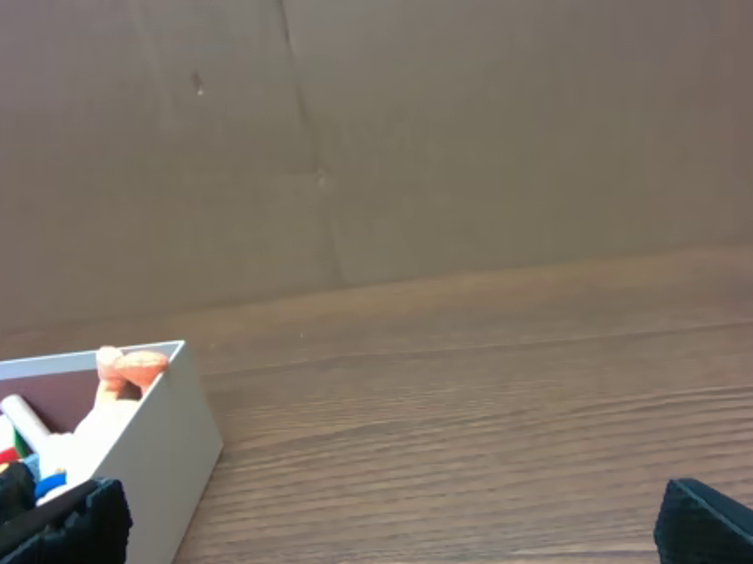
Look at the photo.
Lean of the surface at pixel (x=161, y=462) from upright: 1°
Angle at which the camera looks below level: 23°
